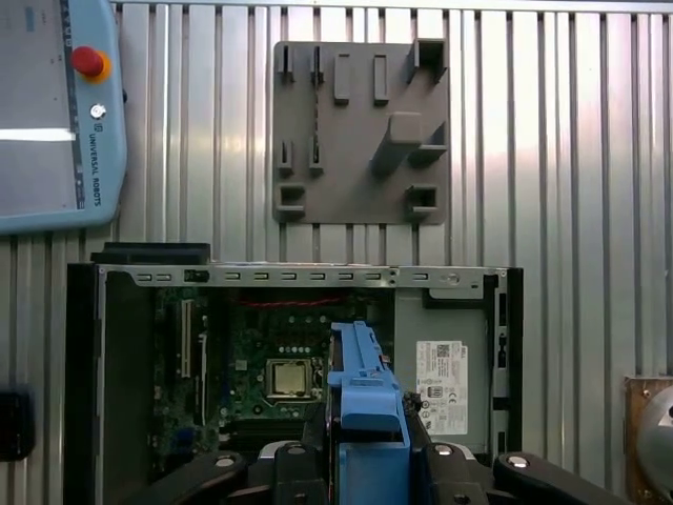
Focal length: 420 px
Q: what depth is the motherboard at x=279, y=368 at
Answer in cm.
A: 47.3
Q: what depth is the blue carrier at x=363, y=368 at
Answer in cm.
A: 17.3
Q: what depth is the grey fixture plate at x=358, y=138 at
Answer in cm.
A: 49.2
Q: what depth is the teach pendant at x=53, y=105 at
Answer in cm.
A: 45.7
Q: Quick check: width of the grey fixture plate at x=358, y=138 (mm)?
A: 203
